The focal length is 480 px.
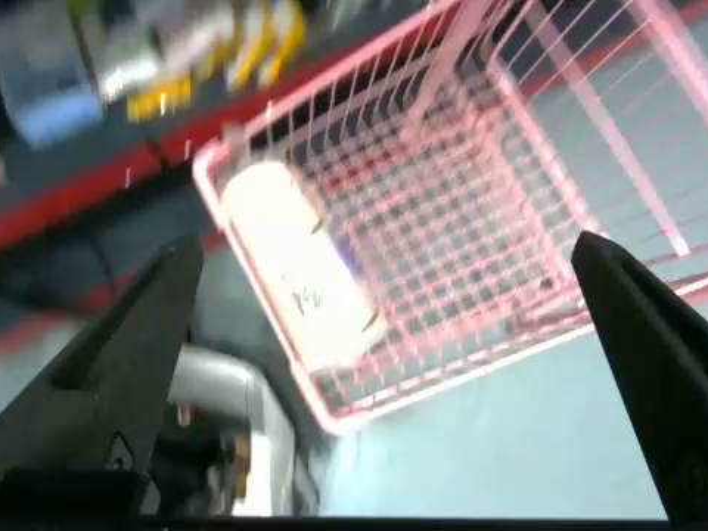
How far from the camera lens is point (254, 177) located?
45.4 centimetres

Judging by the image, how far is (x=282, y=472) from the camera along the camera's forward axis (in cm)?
89.7

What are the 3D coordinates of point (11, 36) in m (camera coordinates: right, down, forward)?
(-0.506, -0.339, 0.701)

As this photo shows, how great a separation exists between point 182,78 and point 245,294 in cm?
59.9

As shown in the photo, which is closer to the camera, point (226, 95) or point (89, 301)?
point (226, 95)

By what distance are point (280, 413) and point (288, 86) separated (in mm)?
582

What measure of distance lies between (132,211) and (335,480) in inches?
31.09

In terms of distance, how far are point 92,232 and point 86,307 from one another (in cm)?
18.3

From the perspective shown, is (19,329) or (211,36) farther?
(19,329)

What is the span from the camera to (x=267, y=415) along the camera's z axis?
89.7cm

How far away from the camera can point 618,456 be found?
1104 mm

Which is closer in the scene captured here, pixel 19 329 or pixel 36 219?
pixel 36 219

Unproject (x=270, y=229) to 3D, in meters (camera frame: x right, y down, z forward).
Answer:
(-0.078, -0.033, 0.448)

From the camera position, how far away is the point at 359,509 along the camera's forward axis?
1116mm

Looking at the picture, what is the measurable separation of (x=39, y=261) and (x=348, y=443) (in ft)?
2.775

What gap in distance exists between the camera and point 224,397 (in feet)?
3.173

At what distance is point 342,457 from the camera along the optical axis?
1.136 meters

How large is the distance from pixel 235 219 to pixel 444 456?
91.5 centimetres

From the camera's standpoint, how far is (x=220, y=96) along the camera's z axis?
2.422ft

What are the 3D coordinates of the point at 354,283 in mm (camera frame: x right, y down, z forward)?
(0, 17, 447)

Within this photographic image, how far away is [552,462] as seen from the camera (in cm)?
112.3
